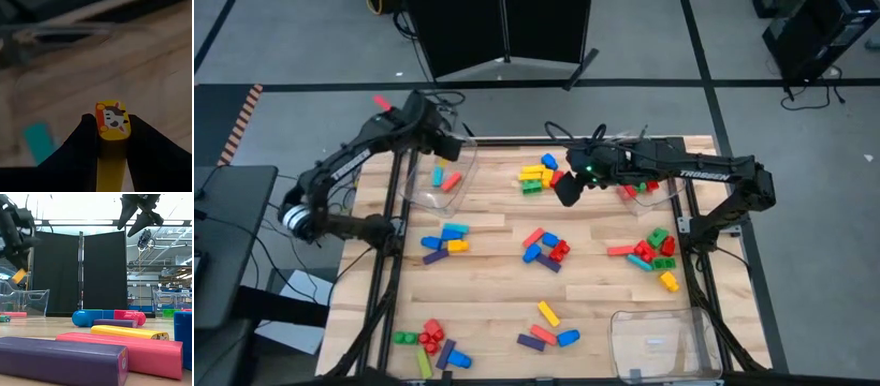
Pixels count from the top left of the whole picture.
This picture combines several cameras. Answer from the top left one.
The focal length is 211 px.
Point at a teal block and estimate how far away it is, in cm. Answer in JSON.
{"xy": [38, 141], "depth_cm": 25.1}
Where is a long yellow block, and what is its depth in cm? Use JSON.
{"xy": [110, 141], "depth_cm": 8.1}
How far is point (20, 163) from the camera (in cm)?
25.8
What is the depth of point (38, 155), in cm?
24.8
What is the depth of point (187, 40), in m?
0.308
